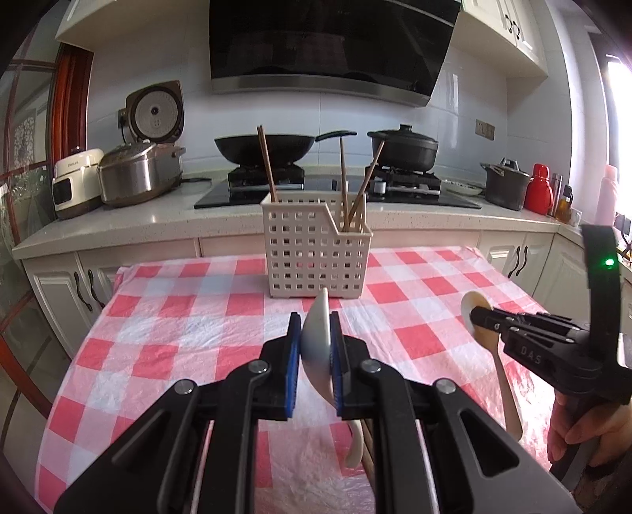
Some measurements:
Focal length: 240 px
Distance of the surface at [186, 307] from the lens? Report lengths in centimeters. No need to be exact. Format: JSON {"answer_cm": 34}
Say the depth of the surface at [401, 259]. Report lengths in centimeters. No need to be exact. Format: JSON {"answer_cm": 50}
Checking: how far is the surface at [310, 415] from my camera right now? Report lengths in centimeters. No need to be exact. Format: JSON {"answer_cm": 20}
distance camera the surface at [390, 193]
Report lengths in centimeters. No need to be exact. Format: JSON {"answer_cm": 65}
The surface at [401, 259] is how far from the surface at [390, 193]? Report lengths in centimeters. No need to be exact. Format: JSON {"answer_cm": 24}
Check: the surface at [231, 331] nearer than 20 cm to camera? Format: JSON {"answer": false}
